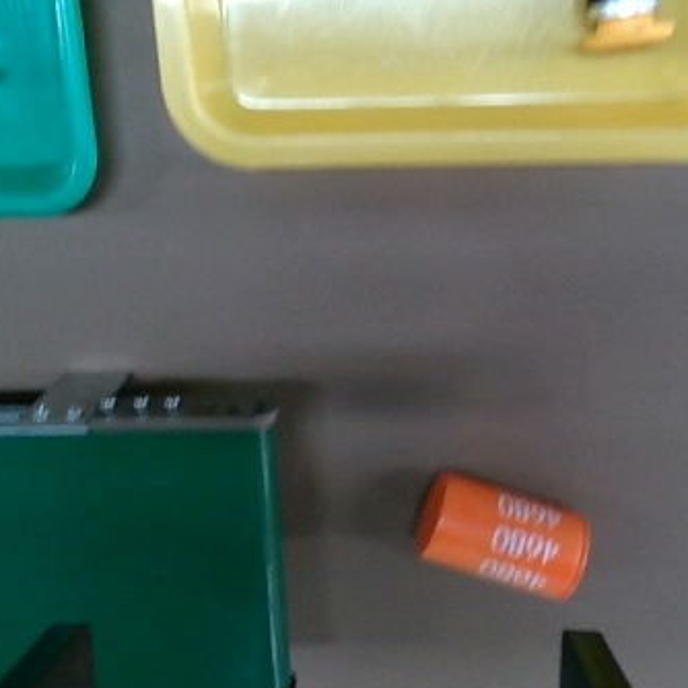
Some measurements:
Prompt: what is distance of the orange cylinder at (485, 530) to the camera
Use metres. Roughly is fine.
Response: 0.40 metres

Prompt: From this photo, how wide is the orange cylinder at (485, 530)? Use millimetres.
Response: 46 millimetres

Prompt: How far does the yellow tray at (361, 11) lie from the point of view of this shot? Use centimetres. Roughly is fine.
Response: 35 centimetres

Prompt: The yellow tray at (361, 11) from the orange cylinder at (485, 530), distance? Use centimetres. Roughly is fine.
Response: 25 centimetres

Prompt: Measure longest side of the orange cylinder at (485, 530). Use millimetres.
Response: 88 millimetres

